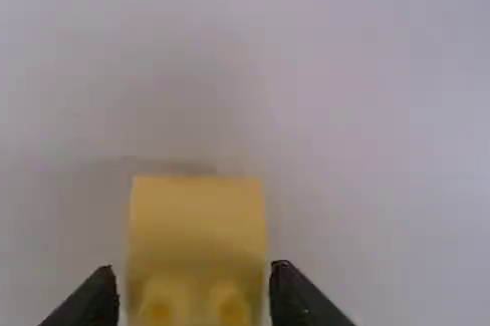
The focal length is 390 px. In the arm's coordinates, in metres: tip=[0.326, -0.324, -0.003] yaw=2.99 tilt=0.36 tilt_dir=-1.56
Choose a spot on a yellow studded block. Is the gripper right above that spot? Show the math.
Yellow studded block: at (197, 235)
Spot straight below the gripper: (195, 285)
Offset right in the picture ≈ 0.000 m
Offset up in the picture ≈ 0.017 m
Picture right, in the arm's axes = (cos(yaw), sin(yaw)) = (cos(2.99), sin(2.99)) = (-0.989, 0.151)
Picture up, in the arm's axes = (-sin(yaw), cos(yaw)) = (-0.151, -0.989)
Move = offset right × picture right + offset up × picture up = 0.000 × (-0.989, 0.151) + 0.017 × (-0.151, -0.989) = (-0.003, -0.017) m
Target = tip + move = (0.326, -0.324) + (-0.003, -0.017) = (0.323, -0.341) m
Length of the move = √((-0.003)² + (-0.017)²) = 0.017 m
Lined up (within 0.02 m)? 0.017 < 0.02, so yes
